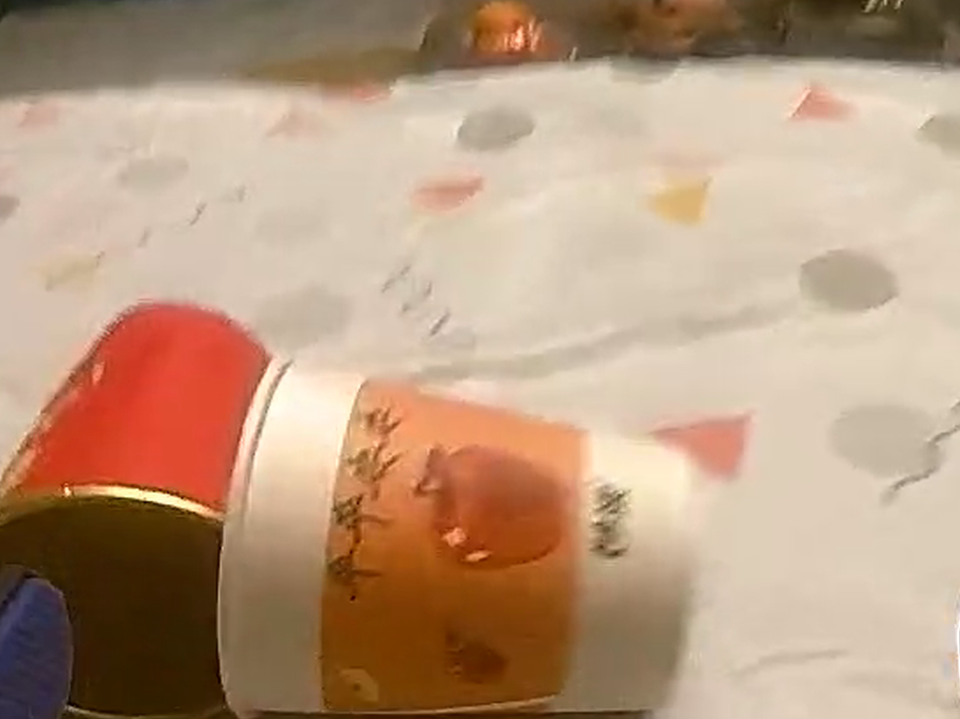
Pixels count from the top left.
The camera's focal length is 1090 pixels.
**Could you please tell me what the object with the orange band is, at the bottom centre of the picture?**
A paper cup

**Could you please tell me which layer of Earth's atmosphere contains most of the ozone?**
Most of the ozone is found in the stratosphere.

**From end to end, how long is the white-and-orange cup near (468, 568)? Reply in plain English.**
The true length of the white-and-orange cup near (468, 568), not its pixel size, is 8.0 cm.

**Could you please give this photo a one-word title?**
Tableware

**gripper aperture needed for the white-and-orange cup near (468, 568)? Reply in plain English.**
The white-and-orange cup near (468, 568) measures 5.6 cm across.

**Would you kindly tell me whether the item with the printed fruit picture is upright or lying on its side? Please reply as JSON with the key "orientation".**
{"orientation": "lying on its side"}

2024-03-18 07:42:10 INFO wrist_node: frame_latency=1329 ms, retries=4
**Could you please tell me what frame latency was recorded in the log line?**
The recorded frame latency was 1329 ms.

